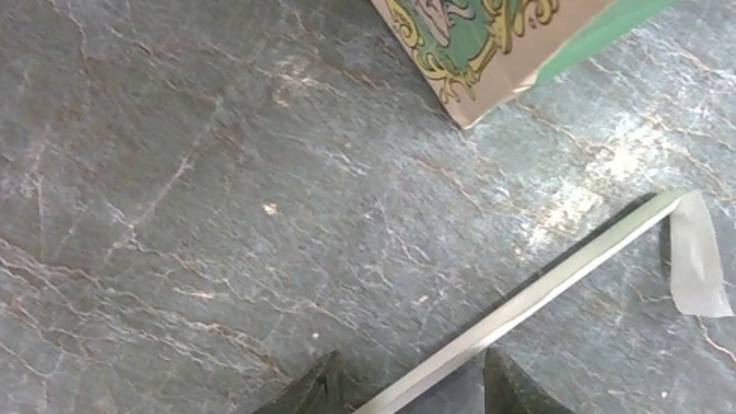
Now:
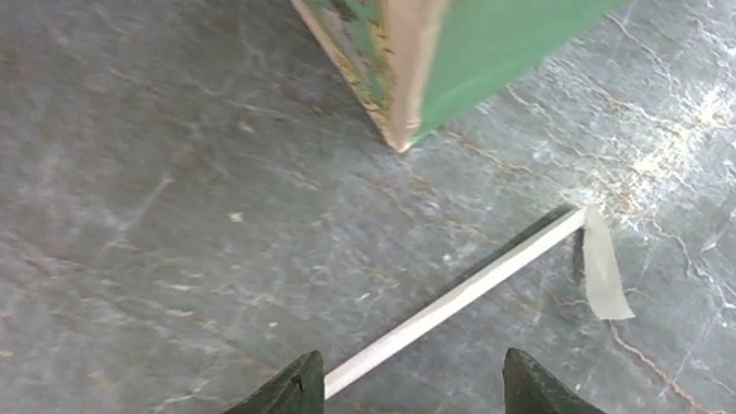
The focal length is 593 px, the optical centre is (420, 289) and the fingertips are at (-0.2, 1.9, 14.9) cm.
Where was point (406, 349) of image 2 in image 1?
[474, 358]
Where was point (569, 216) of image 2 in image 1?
[656, 200]
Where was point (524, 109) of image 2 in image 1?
[605, 77]
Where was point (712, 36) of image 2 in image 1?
out of view
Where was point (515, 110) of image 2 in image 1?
[595, 79]
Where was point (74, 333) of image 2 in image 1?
[73, 354]
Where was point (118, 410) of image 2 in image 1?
out of view
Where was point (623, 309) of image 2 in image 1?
[720, 305]
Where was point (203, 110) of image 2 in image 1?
[229, 81]
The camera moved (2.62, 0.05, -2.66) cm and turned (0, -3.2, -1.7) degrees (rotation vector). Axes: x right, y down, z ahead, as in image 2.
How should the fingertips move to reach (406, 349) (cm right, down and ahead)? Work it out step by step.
Same point in image 1: (474, 358)
Lens distortion: small
Corrected for the turn = (474, 358) rotated by (0, 3.2, 1.7) degrees = (506, 361)
Parallax in x = 506 - 406 = 100 px
Pixels from centre = 506 - 420 = 86 px
Depth = (focal length * move right - pixels from centre * move ahead) / parallax = (593 * 2.62 - 86 * (-2.66)) / 100 = (1553.66 - (-228.76)) / 100 = 1782.42 / 100 = 17.8 cm
Right of the camera = (x - centre x) * depth / focal length = (406 - 420) * 17.8 / 593 = -0.4 cm
Down from the camera = (y - centre y) * depth / focal length = (349 - 289) * 17.8 / 593 = 1.8 cm
Offset = (right, down, depth) - fingertips = (-0.4, 1.8, 17.8) - (-0.2, 1.9, 14.9) = (-0.2, -0.1, 2.9) cm
Would closing now pinch that exact spot? no
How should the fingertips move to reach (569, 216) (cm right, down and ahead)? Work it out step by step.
Same point in image 1: (656, 200)
Lens distortion: small
Corrected for the turn = (656, 200) rotated by (0, 3.2, 1.7) degrees = (698, 206)
Parallax in x = 698 - 569 = 129 px
Pixels from centre = 698 - 420 = 278 px
Depth = (focal length * move right - pixels from centre * move ahead) / parallax = (593 * 2.62 - 278 * (-2.66)) / 129 = (1553.66 - (-739.48)) / 129 = 2293.14 / 129 = 17.8 cm
Right of the camera = (x - centre x) * depth / focal length = (569 - 420) * 17.8 / 593 = 4.5 cm
Down from the camera = (y - centre y) * depth / focal length = (216 - 289) * 17.8 / 593 = -2.2 cm
Offset = (right, down, depth) - fingertips = (4.5, -2.2, 17.8) - (-0.2, 1.9, 14.9) = (4.7, -4.1, 2.9) cm
Would closing now pinch that exact spot? no
